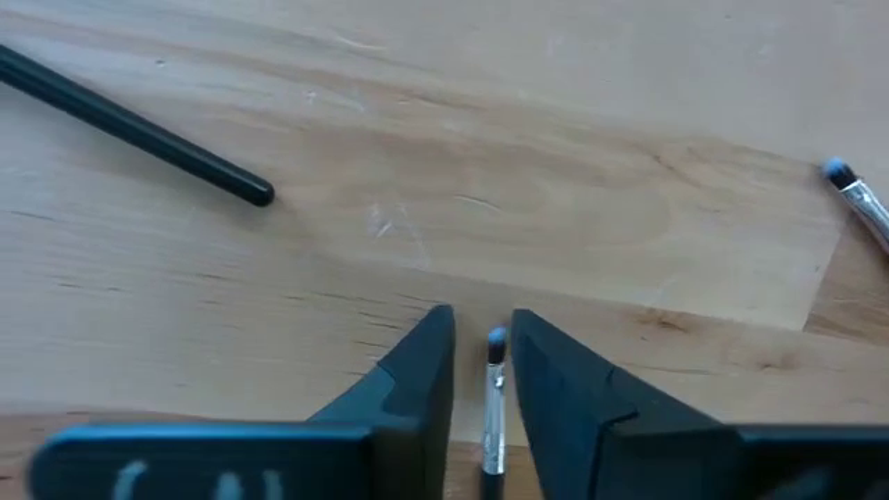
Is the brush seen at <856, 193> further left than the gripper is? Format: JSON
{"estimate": false}
